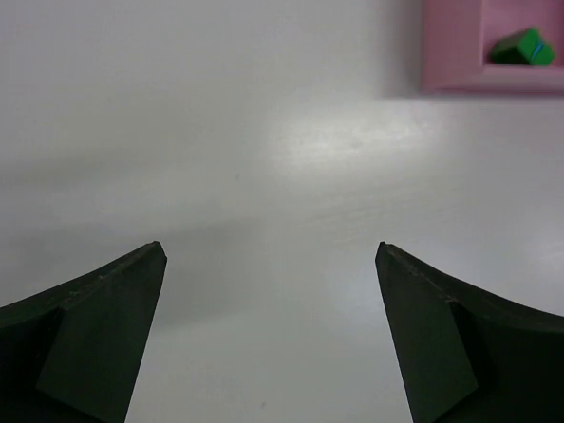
[INFO] viewer distance to the spot at pixel column 22, row 214 (centimeters): 25.8
[INFO] depth to the spot at pixel column 282, row 2 (centimeters): 27.1
[INFO] farther from viewpoint the spot at pixel column 563, row 101 vs the spot at pixel column 34, row 82: spot at pixel column 563, row 101
[INFO] the spot at pixel column 253, row 85 distance to camera (centimeters): 27.5
[INFO] spatial distance the spot at pixel column 253, row 85 to the spot at pixel column 223, row 73 (centimeters): 2.4
[INFO] distance the spot at pixel column 563, row 101 to the spot at pixel column 282, row 2 (centimeters): 26.1
[INFO] the spot at pixel column 223, row 73 observed depth (centimeters): 27.0
[INFO] the spot at pixel column 320, row 64 depth from viewpoint (centimeters): 28.1
